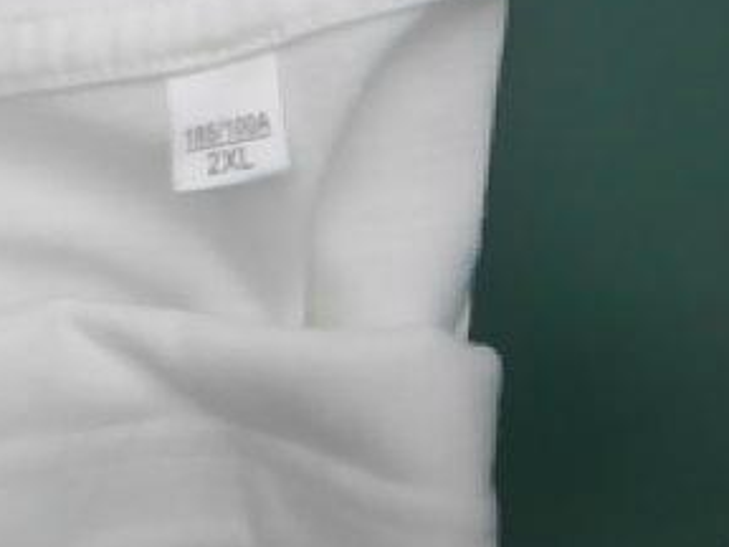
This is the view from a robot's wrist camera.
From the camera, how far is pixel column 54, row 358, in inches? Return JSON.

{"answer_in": 7.9}

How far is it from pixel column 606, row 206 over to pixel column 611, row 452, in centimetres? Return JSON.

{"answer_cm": 4.0}

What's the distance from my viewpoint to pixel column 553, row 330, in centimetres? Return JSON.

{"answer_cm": 20.5}

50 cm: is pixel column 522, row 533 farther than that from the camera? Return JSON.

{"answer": false}

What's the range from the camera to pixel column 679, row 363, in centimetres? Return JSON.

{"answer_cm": 20.6}

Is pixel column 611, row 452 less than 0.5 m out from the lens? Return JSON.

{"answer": true}

